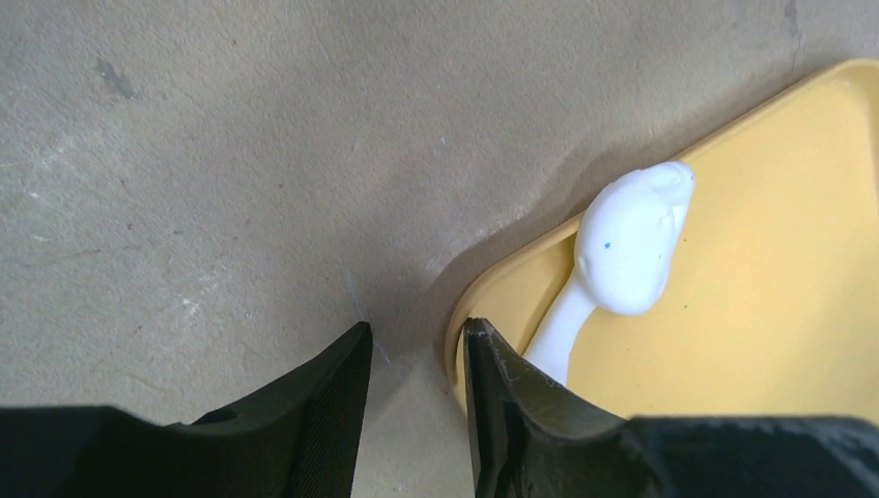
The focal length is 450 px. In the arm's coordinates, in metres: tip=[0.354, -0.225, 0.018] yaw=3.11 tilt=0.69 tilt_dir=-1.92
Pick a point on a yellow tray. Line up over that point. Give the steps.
Yellow tray: at (755, 339)
Where the gripper would land: (417, 318)
Gap right in the image ~ 0.159 m
Gap up in the image ~ -0.024 m
Image right, in the arm's axes = (cos(yaw), sin(yaw)) = (cos(3.11), sin(3.11)) = (-1.000, 0.032)
Image up, in the arm's axes = (-sin(yaw), cos(yaw)) = (-0.032, -1.000)
Move = gap right * image right + gap up * image up = 0.159 * (-1.000, 0.032) + (-0.024) * (-0.032, -1.000) = (-0.158, 0.029) m
New position = tip + move = (0.354, -0.225) + (-0.158, 0.029) = (0.196, -0.196) m
Length of the move = sqrt((-0.158)**2 + 0.029**2) = 0.161 m
Lined up before moving (within 0.02 m)? 0.161 >= 0.02, so no
